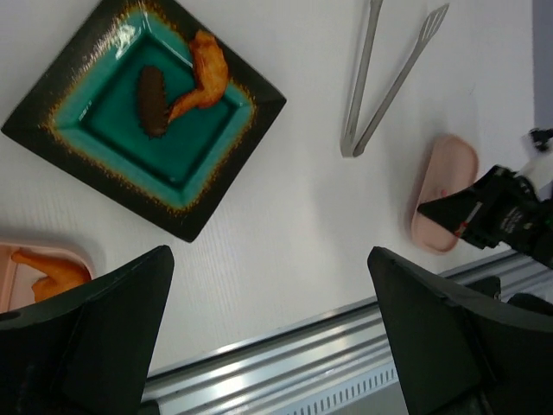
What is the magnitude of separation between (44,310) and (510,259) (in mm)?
768

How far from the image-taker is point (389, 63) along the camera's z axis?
1.616ft

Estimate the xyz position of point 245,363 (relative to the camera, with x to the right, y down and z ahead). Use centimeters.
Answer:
(-4.2, 19.9, 43.8)

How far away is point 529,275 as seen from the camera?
0.67m

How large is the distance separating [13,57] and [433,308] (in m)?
0.41

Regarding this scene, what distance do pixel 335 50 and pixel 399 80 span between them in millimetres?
115

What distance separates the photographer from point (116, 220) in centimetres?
36.3

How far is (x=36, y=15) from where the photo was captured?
0.32 meters

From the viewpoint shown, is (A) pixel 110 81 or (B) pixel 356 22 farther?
(B) pixel 356 22

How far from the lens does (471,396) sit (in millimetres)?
75

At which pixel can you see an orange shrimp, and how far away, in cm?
(206, 76), 36.0 cm

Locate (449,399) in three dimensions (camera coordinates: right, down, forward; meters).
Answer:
(0.043, 0.048, 0.084)

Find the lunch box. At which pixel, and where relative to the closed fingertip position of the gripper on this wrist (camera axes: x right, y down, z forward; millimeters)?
[24,259], offset (-239, 28, 168)

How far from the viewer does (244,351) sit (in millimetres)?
440

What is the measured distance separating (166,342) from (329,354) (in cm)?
23.5

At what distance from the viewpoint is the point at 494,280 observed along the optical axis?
2.024ft

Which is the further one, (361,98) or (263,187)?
(361,98)

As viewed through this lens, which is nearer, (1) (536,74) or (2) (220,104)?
(2) (220,104)

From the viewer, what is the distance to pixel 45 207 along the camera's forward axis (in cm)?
33.5
